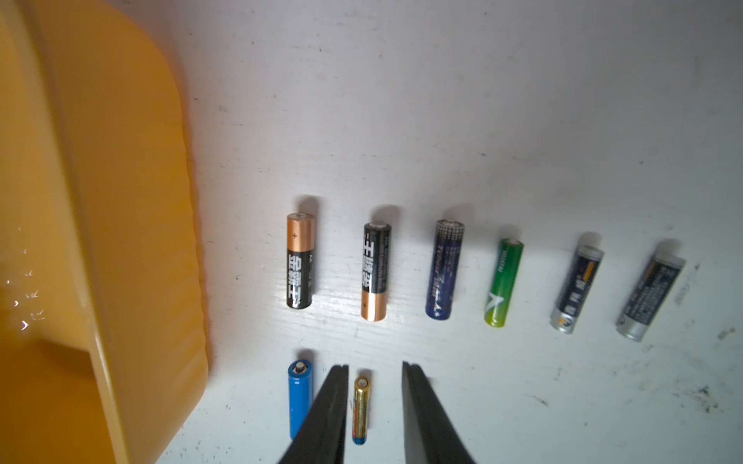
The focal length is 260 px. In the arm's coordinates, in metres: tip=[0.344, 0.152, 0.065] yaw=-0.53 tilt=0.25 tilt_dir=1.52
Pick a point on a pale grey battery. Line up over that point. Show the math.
Pale grey battery: at (661, 273)
Going straight down, the gripper lands at: (382, 313)
Offset right in the picture ≈ 0.127 m
Offset up in the picture ≈ 0.026 m
Picture right, in the arm's axes = (cos(yaw), sin(yaw)) = (cos(-0.53), sin(-0.53)) = (0.863, -0.506)
Picture up, in the arm's axes = (-sin(yaw), cos(yaw)) = (0.506, 0.863)
Move = offset right × picture right + offset up × picture up = 0.127 × (0.863, -0.506) + 0.026 × (0.506, 0.863) = (0.123, -0.042) m
Target = tip + move = (0.344, 0.152) + (0.123, -0.042) = (0.467, 0.110) m
Length of the move = √(0.123² + (-0.042)²) = 0.130 m
Lined up before the move (within 0.02 m)? 0.130 ≥ 0.02, so no
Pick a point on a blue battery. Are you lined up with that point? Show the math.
Blue battery: at (450, 229)
Going straight down, the gripper lands at: (382, 313)
Offset right in the picture ≈ 0.031 m
Offset up in the picture ≈ 0.044 m
Picture right, in the arm's axes = (cos(yaw), sin(yaw)) = (cos(-0.53), sin(-0.53)) = (0.863, -0.506)
Picture up, in the arm's axes = (-sin(yaw), cos(yaw)) = (0.506, 0.863)
Move = offset right × picture right + offset up × picture up = 0.031 × (0.863, -0.506) + 0.044 × (0.506, 0.863) = (0.049, 0.022) m
Target = tip + move = (0.344, 0.152) + (0.049, 0.022) = (0.393, 0.174) m
Length of the move = √(0.049² + 0.022²) = 0.054 m
Lined up (within 0.02 m)? 0.054 ≥ 0.02, so no
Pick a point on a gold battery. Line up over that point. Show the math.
Gold battery: at (362, 385)
Going straight down, the gripper lands at: (382, 313)
Offset right in the picture ≈ -0.011 m
Offset up in the picture ≈ -0.050 m
Picture right, in the arm's axes = (cos(yaw), sin(yaw)) = (cos(-0.53), sin(-0.53)) = (0.863, -0.506)
Picture up, in the arm's axes = (-sin(yaw), cos(yaw)) = (0.506, 0.863)
Move = offset right × picture right + offset up × picture up = -0.011 × (0.863, -0.506) + (-0.050) × (0.506, 0.863) = (-0.035, -0.038) m
Target = tip + move = (0.344, 0.152) + (-0.035, -0.038) = (0.309, 0.114) m
Length of the move = √((-0.035)² + (-0.038)²) = 0.052 m
Lined up before the move (within 0.02 m)? 0.052 ≥ 0.02, so no
